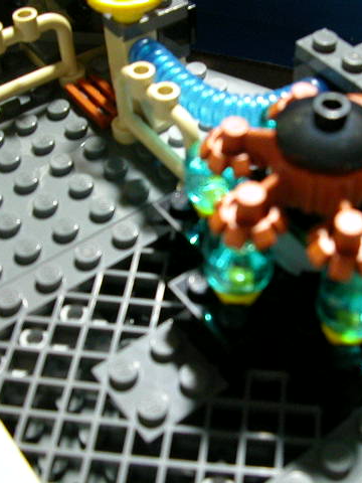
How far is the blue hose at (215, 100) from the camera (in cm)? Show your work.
Edge pixels: (129, 50), (279, 99)
Real span ≈ 3.0 cm
Span in pixels = √((279 - 129)² + (99 - 50)²) = 158 px
Focal length ≈ 690 px
Depth = focal length × real span / span in pixels = 690 × 3.0 / 158 = 13.1 cm
